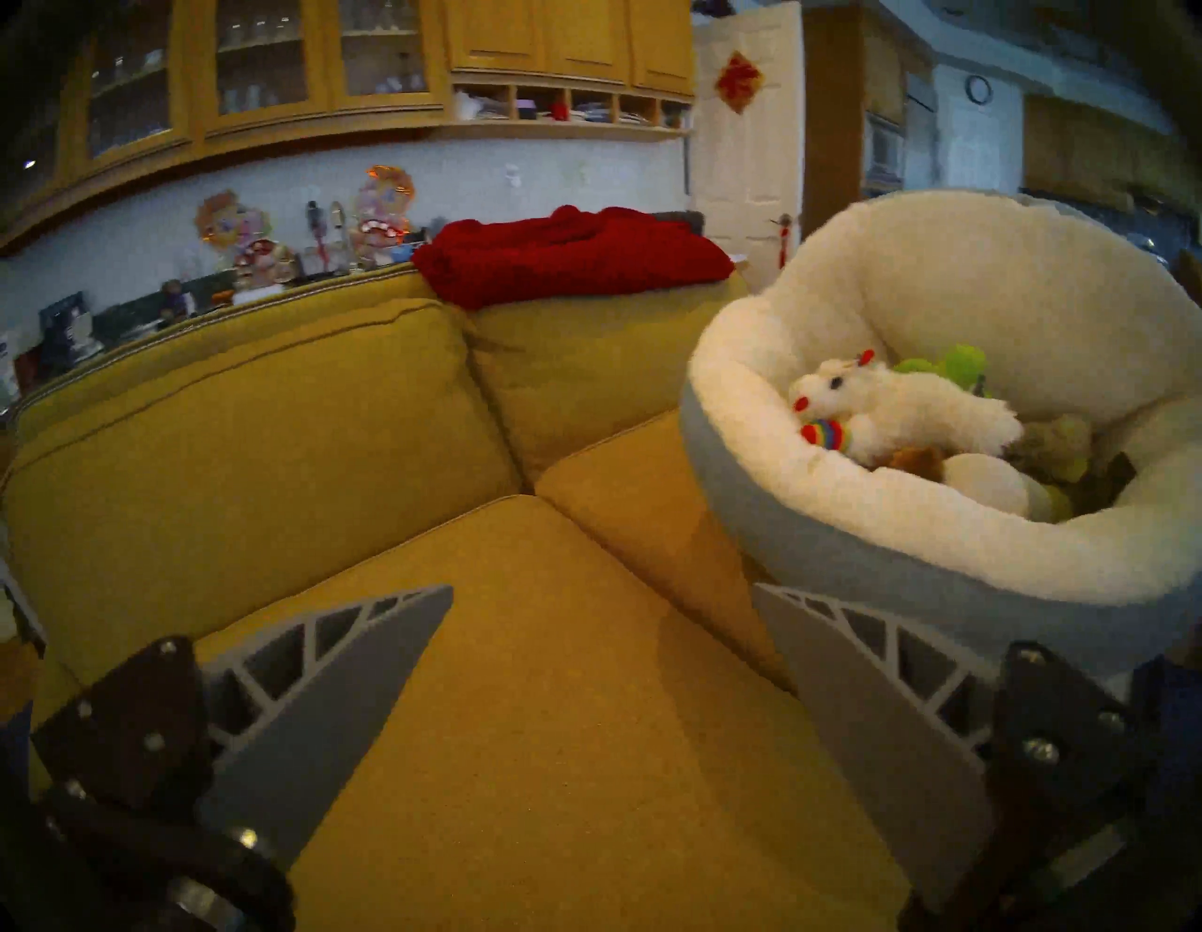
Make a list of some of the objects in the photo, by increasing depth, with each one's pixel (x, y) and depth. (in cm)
striped rainbow ball: [828, 434], 29.4 cm
yellow sofa: [601, 728], 29.6 cm
white plush toy: [864, 409], 30.5 cm
green plush toy: [964, 365], 30.6 cm
red blanket: [470, 264], 64.3 cm
wooden cabinet: [388, 55], 129.3 cm
wooden cabinet: [497, 35], 142.7 cm
wooden cabinet: [583, 38], 162.1 cm
wooden cabinet: [662, 54], 186.9 cm
red door decoration: [738, 82], 214.4 cm
white door: [746, 171], 233.7 cm
wooden cabinet: [884, 91], 268.0 cm
round wall clock: [978, 89], 302.7 cm
white door: [970, 146], 335.3 cm

